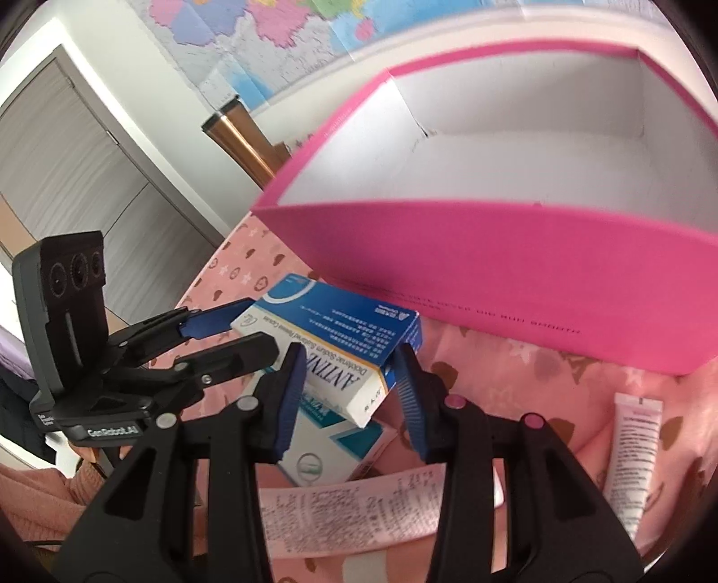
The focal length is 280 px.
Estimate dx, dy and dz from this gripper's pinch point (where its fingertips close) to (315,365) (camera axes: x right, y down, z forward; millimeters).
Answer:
(-17, 4, -2)

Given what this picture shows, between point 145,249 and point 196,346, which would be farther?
point 145,249

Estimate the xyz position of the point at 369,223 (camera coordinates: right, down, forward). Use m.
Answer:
(0.009, -0.024, 0.115)

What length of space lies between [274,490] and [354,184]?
246 mm

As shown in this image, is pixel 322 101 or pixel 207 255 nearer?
pixel 322 101

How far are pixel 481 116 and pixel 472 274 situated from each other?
0.804ft

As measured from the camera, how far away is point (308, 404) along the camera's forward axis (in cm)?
16.4

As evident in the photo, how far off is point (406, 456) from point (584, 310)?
0.388 feet

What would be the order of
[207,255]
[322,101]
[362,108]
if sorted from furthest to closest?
[207,255] → [322,101] → [362,108]

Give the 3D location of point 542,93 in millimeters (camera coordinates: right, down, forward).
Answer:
(192, -185, 172)

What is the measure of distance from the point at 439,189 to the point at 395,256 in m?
0.152

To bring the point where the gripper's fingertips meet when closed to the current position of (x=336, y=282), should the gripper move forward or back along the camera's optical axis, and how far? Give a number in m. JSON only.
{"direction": "forward", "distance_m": 0.084}

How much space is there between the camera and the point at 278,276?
304mm

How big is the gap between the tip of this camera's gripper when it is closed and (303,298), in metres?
0.055

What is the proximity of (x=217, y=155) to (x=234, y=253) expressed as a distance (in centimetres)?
57.5

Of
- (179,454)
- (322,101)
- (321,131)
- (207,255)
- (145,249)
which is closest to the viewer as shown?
(179,454)

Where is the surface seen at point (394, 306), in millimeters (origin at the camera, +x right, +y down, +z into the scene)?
(24, 14, 143)

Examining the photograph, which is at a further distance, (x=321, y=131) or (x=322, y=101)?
(x=322, y=101)

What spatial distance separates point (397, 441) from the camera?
13.9cm

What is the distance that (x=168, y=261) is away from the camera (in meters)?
1.203

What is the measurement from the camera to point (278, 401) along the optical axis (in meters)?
0.079

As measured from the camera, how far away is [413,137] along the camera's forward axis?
0.302 meters

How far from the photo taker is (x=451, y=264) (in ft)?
0.358

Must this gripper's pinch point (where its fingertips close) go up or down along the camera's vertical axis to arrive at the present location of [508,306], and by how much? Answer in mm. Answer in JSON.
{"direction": "up", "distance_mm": 25}

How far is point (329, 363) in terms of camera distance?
126 mm

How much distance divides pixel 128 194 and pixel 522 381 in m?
1.511

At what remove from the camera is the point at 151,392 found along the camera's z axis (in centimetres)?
9.7
